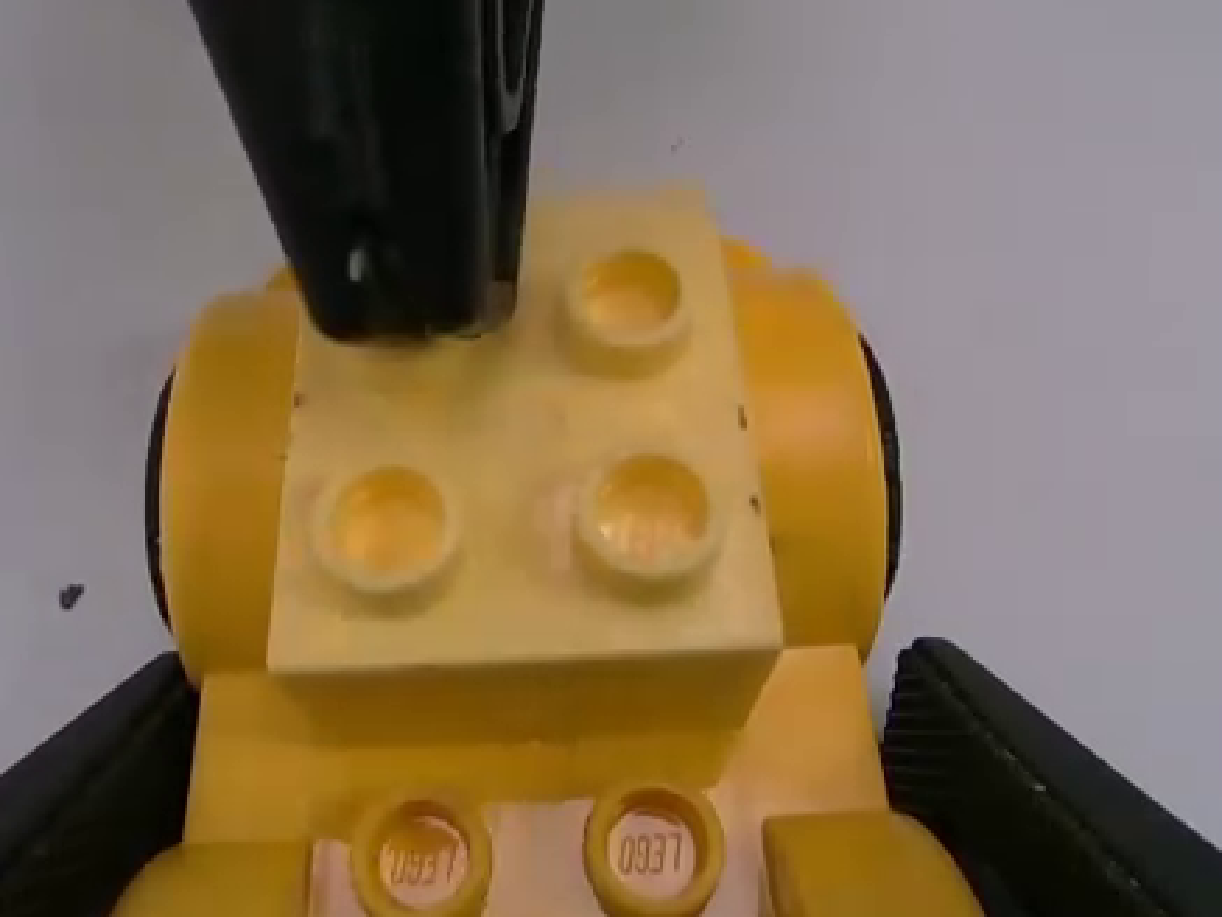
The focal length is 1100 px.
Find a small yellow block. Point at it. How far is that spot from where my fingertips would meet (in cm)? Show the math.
Where the fingertips would meet: at (555, 708), depth: about 9.5 cm
Small yellow block: at (529, 496), depth: about 7.0 cm
Ahead = object depth - fingertip depth = 7.0 - 9.5 = -2.5 cm
Right of the fingertips: about -0.2 cm
Down from the fingertips: about -2.3 cm
Straight-line distance = sqrt(ahead^2 + right^2 + down^2) = sqrt((-2.5)^2 + (-0.2)^2 + (-2.3)^2) = 3.4 cm
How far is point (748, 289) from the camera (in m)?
0.090
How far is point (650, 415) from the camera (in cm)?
7.3
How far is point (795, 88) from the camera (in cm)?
14.6
